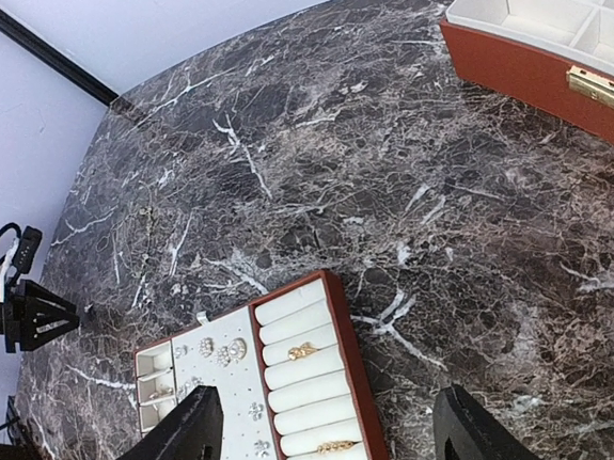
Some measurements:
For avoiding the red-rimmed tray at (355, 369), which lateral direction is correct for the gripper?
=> left
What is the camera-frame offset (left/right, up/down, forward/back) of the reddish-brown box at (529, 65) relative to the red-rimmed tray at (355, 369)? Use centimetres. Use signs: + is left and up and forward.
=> (-10.9, 18.3, -1.1)
